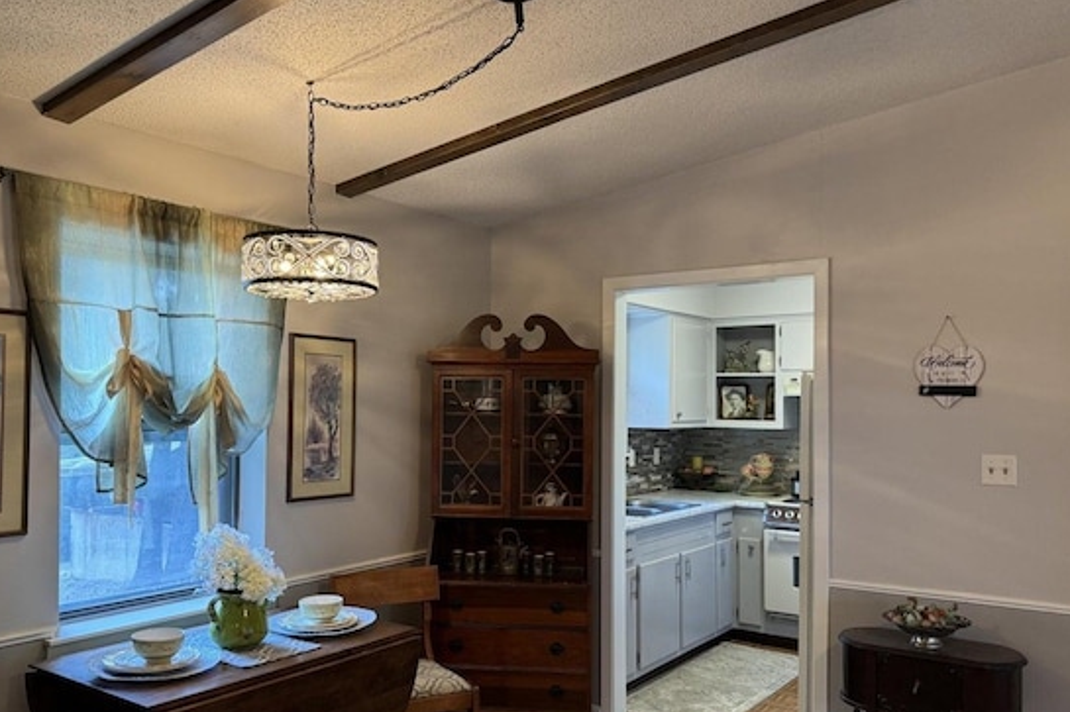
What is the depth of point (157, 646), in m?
2.35
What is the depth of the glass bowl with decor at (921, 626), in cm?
292.4
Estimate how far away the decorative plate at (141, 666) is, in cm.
234.0
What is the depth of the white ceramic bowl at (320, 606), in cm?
284.6
